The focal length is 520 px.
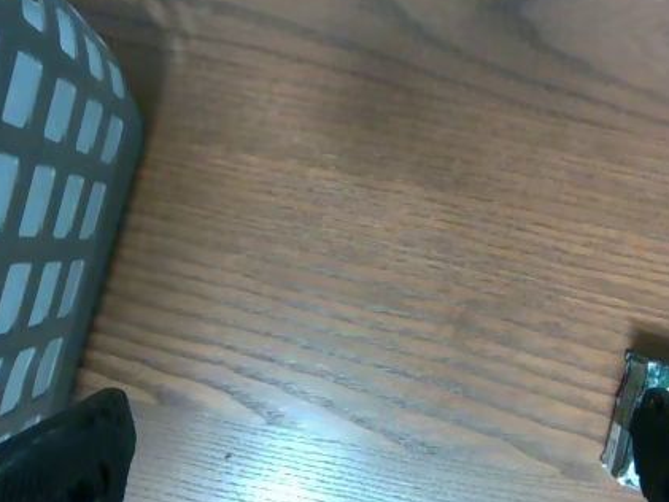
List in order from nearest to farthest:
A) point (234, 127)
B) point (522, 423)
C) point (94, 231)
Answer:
point (94, 231)
point (522, 423)
point (234, 127)

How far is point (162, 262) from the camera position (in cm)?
29.1

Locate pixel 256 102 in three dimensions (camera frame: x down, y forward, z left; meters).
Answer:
(-0.083, 0.289, 0.043)

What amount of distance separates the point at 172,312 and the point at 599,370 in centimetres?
23.3

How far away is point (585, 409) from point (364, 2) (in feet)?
0.83

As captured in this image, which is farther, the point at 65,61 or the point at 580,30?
the point at 580,30

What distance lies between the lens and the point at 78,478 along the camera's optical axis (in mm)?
86

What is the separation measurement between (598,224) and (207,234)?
21.3 centimetres

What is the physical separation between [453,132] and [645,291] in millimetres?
135

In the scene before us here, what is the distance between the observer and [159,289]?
11.44 inches

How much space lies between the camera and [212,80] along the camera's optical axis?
0.29 metres

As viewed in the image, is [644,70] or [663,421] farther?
[644,70]

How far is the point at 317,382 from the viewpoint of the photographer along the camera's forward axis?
11.04 inches

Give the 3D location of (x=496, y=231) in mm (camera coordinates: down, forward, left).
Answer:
(-11, 274, -88)

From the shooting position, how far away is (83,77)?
8.12 inches

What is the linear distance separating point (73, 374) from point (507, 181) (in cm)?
25.4

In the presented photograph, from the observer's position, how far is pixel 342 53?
0.29 meters

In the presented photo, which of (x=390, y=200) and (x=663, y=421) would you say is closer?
(x=663, y=421)

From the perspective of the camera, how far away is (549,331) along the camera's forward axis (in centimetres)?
26.9

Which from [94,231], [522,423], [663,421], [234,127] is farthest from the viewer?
[234,127]

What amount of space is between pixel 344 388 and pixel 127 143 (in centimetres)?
16.8

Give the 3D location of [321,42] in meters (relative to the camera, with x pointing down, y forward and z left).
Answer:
(-0.117, 0.287, 0.007)

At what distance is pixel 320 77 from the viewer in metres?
0.29
